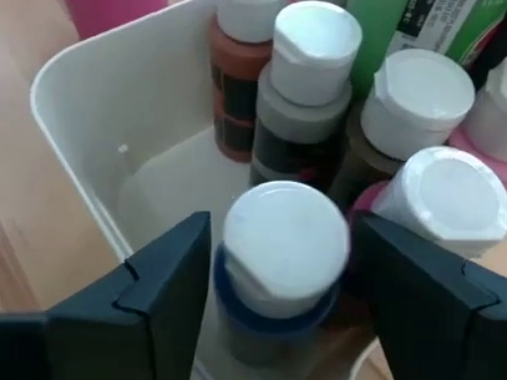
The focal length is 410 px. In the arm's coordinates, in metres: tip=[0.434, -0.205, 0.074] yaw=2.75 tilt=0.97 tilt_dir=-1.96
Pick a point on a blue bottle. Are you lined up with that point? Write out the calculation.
Blue bottle: at (277, 268)
Spot straight below the gripper: (291, 231)
Gap right in the picture ≈ -0.005 m
Gap up in the picture ≈ -0.017 m
Picture right, in the arm's axes = (cos(yaw), sin(yaw)) = (cos(2.75), sin(2.75)) = (-0.924, 0.382)
Picture up, in the arm's axes = (-sin(yaw), cos(yaw)) = (-0.382, -0.924)
Move = gap right · picture right + gap up · picture up = -0.005 · (-0.924, 0.382) + (-0.017) · (-0.382, -0.924) = (0.011, 0.014) m
Target = tip + move = (0.434, -0.205) + (0.011, 0.014) = (0.445, -0.191) m
Length of the move = √(0.011² + 0.014²) = 0.018 m
Lined up (within 0.02 m)? 0.018 < 0.02, so yes
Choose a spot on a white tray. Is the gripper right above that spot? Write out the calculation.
White tray: at (86, 128)
Spot straight below the gripper: (291, 231)
Gap right in the picture ≈ -0.077 m
Gap up in the picture ≈ 0.056 m
Picture right, in the arm's axes = (cos(yaw), sin(yaw)) = (cos(2.75), sin(2.75)) = (-0.924, 0.382)
Picture up, in the arm's axes = (-sin(yaw), cos(yaw)) = (-0.382, -0.924)
Move = gap right · picture right + gap up · picture up = -0.077 · (-0.924, 0.382) + 0.056 · (-0.382, -0.924) = (0.050, -0.081) m
Target = tip + move = (0.434, -0.205) + (0.050, -0.081) = (0.484, -0.286) m
Length of the move = √(0.050² + (-0.081)²) = 0.095 m
Lined up (within 0.02 m)? 0.095 ≥ 0.02, so no
